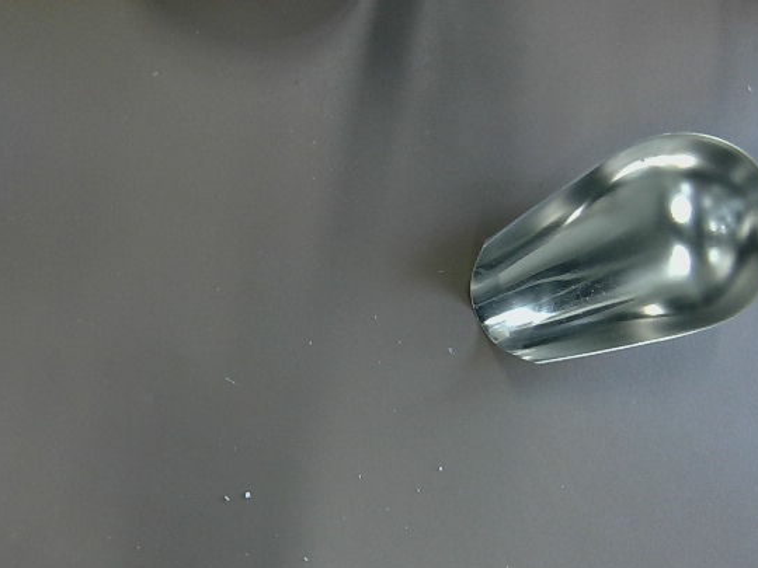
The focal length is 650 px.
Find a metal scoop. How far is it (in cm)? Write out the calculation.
Position in the image: (628, 246)
Edge pixels: (604, 162), (674, 336)
Size in the image = sqrt((674 - 604)^2 + (336 - 162)^2) = 188 px
True size: about 9.5 cm
Depth = focal length * true size / size in the image = 650 * 9.5 / 188 = 32.8 cm
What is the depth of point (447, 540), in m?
0.339
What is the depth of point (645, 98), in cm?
36.2
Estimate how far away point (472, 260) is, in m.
0.352
